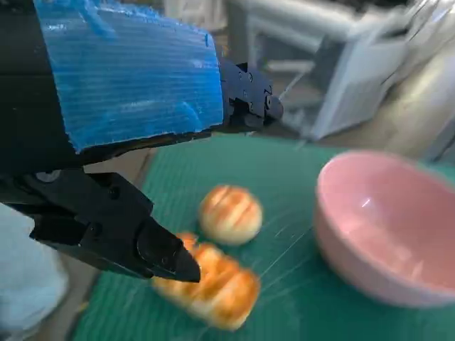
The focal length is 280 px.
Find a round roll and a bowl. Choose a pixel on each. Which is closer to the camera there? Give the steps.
Round roll: pixel (229, 214), depth ≈ 32.0 cm
Bowl: pixel (387, 224), depth ≈ 38.8 cm
Compare the depths: 32.0 < 38.8
Answer: round roll
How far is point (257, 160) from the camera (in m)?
0.48
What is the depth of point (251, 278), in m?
0.27
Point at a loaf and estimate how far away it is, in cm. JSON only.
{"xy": [214, 285], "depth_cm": 25.3}
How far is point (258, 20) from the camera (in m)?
1.46
